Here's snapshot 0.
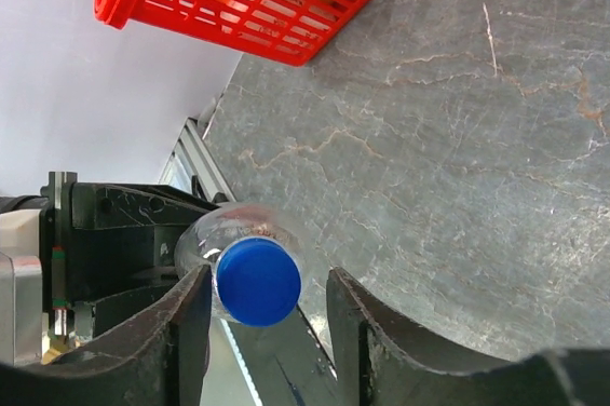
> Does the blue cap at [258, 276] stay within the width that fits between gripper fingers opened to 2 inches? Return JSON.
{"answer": true}
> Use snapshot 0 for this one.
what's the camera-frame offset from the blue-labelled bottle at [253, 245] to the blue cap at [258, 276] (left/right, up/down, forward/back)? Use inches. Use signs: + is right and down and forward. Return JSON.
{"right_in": 0.1, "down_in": 0.4, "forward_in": 0.0}
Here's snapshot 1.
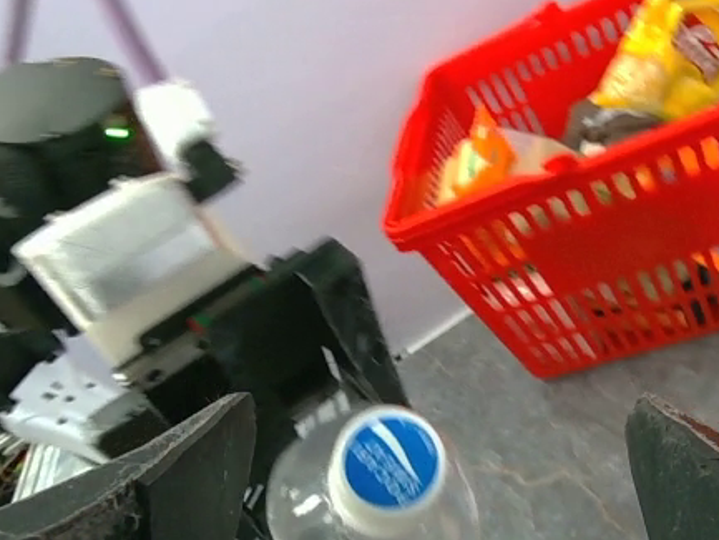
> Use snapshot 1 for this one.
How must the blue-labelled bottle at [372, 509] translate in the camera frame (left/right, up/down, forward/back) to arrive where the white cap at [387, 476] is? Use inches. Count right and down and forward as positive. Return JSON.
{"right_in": 0.1, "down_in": -0.3, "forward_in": 0.1}
